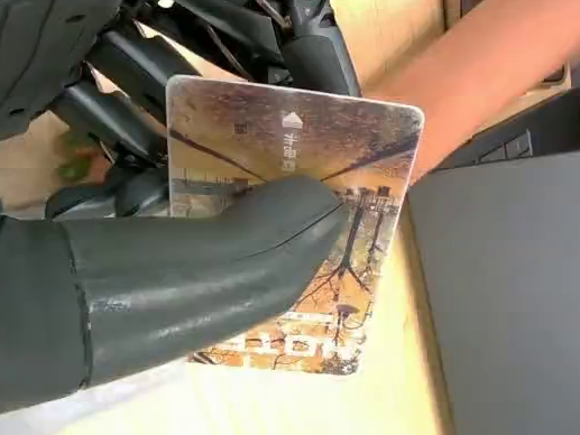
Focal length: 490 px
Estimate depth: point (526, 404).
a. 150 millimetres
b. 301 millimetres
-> b
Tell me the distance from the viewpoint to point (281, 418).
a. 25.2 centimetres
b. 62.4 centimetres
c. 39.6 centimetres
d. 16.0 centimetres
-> a
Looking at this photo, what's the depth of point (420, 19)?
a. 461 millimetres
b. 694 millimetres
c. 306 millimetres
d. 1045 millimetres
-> c
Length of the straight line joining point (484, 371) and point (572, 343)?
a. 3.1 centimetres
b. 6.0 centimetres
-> b
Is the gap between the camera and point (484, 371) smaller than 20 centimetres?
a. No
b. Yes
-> a
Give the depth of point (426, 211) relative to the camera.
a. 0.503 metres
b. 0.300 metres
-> b
